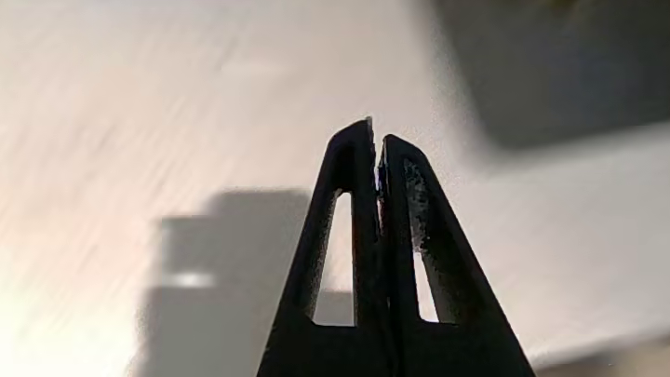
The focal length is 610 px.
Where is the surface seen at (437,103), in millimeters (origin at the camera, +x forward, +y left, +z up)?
(334, -56, 47)

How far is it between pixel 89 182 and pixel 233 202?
0.233 ft

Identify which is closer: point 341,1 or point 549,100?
point 341,1

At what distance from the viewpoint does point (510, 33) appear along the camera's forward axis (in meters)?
0.609

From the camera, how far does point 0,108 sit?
0.988 ft

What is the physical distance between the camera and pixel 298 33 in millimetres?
340

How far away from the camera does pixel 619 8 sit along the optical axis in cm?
63.3

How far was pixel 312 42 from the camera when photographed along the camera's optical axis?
339 millimetres

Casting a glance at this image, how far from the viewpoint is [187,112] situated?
1.027 ft

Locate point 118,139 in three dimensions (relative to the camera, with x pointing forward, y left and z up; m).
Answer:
(0.303, 0.110, 0.025)

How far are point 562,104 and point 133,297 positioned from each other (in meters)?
0.459

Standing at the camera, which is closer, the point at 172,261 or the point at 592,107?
the point at 172,261

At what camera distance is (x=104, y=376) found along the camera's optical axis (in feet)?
0.860

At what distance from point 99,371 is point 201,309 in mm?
51

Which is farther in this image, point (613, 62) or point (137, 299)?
point (613, 62)

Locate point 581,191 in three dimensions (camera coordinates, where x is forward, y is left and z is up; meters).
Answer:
(0.324, -0.129, -0.001)

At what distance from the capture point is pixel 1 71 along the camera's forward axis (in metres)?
0.309

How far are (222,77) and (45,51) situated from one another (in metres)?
0.096

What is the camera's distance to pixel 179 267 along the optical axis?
283mm

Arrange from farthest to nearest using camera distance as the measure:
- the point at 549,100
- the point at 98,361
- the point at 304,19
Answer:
the point at 549,100 → the point at 304,19 → the point at 98,361

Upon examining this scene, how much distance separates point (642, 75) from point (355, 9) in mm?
384

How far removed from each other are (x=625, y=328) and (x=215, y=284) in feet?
0.649

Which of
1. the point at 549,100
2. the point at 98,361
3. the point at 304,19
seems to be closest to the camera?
the point at 98,361
